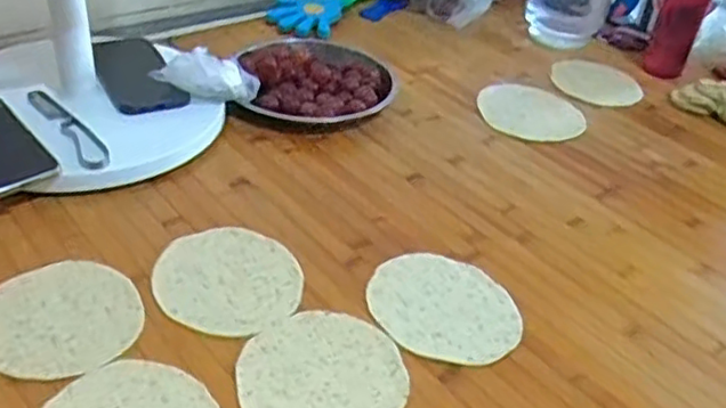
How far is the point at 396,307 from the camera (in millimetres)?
644

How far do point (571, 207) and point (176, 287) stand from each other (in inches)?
16.65

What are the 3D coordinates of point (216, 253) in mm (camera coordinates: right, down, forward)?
(-136, 46, 678)

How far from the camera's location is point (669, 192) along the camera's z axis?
839 mm

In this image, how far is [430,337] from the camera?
0.62 m

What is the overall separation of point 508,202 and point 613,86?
372 millimetres

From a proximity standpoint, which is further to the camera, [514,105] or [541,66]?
[541,66]

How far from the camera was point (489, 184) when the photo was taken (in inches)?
32.42

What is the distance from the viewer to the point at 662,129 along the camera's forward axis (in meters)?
0.96

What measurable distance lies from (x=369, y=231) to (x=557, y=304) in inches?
7.66

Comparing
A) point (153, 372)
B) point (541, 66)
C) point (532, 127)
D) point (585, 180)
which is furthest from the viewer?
point (541, 66)

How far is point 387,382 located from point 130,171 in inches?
13.86

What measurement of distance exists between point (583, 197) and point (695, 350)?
0.22 meters

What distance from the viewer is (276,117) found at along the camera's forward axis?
0.88 meters

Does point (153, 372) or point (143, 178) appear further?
point (143, 178)

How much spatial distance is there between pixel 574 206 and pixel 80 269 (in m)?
0.50

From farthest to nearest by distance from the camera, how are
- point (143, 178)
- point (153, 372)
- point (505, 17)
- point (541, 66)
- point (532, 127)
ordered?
point (505, 17) > point (541, 66) > point (532, 127) > point (143, 178) > point (153, 372)

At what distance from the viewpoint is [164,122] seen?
0.80 metres

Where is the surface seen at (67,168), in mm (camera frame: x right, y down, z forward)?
(-289, -35, 717)

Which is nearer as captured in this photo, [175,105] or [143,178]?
[143,178]

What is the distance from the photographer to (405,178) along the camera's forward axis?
0.82 m

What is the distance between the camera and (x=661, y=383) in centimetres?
60.3

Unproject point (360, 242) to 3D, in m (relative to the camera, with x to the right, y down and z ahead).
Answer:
(-0.003, 0.038, 0.719)
